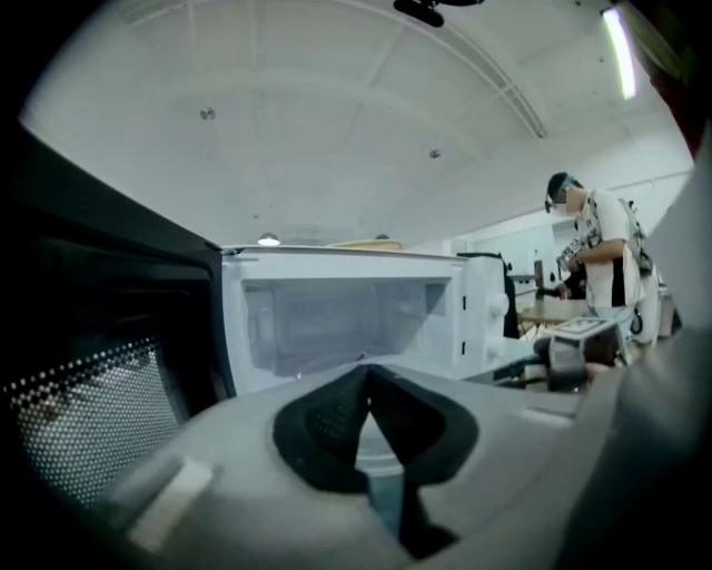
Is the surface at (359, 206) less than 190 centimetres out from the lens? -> No
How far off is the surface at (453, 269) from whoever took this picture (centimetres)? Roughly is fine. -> 25 centimetres
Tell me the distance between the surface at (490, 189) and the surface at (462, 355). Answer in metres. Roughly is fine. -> 3.81 metres
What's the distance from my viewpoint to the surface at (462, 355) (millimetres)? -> 257 millimetres
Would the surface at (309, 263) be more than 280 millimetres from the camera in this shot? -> No
